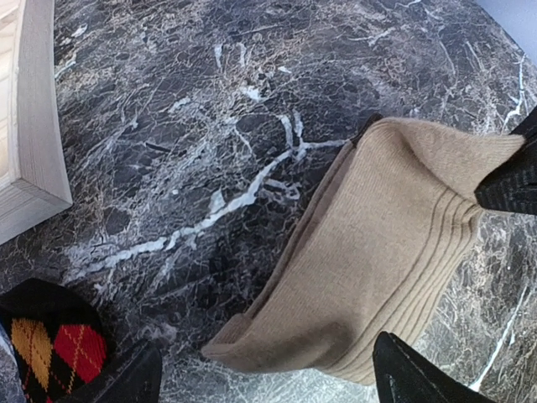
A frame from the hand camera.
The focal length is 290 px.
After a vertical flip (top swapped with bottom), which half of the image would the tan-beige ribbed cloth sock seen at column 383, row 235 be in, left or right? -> right
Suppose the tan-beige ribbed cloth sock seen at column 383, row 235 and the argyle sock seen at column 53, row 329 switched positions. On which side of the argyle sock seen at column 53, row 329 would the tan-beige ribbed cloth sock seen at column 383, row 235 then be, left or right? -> left
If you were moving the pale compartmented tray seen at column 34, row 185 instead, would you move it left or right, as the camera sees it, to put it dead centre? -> right
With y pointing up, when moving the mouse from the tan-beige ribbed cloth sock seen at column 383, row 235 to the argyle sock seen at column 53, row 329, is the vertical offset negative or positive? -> negative
